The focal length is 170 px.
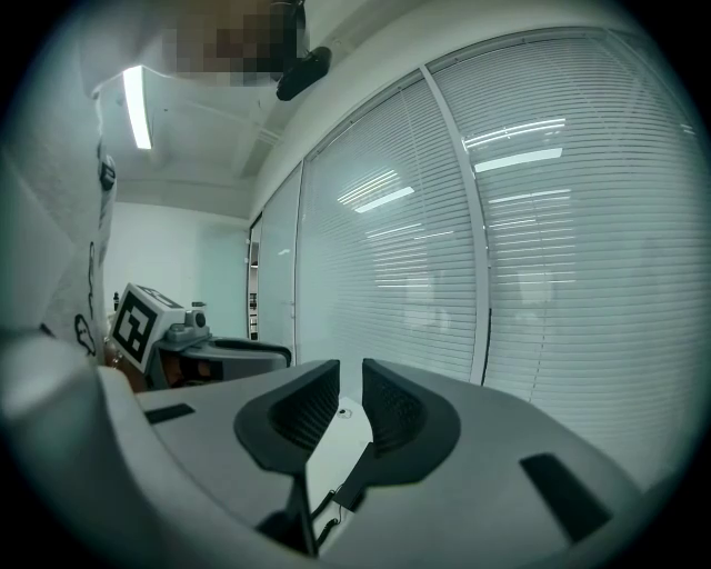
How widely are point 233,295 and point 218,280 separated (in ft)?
1.14

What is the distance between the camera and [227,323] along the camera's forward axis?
2.31 m

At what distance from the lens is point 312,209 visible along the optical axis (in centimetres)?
106.0

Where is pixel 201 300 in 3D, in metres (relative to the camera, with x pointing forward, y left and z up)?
(2.052, 2.408, -0.310)

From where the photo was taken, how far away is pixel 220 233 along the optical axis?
2301 mm

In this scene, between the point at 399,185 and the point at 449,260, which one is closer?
the point at 449,260

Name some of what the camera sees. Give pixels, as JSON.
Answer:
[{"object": "coiled cord", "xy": [323, 503]}]

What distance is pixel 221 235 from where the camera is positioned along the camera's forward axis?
91.11 inches

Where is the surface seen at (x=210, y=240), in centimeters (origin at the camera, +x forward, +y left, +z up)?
(218.9, 238.1, 65.4)

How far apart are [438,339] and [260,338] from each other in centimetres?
196.9

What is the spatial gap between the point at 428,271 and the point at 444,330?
19.9 cm

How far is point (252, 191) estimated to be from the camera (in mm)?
2676

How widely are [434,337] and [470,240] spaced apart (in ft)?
1.06

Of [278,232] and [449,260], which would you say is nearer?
[449,260]

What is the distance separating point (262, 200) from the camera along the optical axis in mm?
2037

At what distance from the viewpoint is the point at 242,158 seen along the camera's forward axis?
2.12 meters

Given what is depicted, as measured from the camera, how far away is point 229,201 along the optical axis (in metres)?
2.40

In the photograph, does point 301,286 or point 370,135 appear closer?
point 370,135
